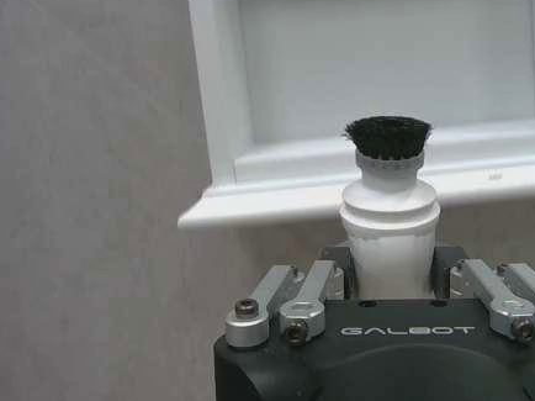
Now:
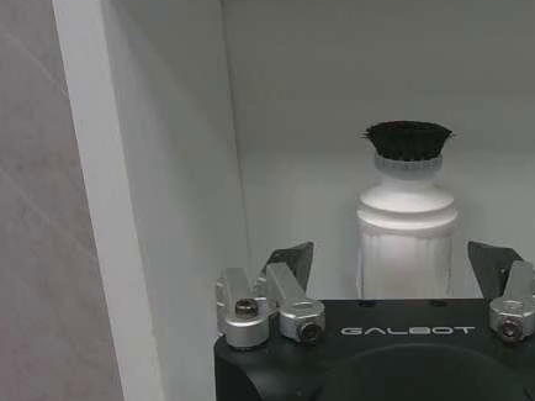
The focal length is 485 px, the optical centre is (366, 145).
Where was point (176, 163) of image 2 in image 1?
out of view
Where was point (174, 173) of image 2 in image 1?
out of view
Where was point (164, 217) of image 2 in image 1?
out of view
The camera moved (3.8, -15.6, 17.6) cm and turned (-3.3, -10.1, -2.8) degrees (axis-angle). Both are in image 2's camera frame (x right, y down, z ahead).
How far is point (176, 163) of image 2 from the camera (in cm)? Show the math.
Same point in image 1: out of view, so can't triangulate
Estimated depth ≈ 18.3 cm
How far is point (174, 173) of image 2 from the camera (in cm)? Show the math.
Same point in image 1: out of view, so can't triangulate
Estimated depth ≈ 18.1 cm
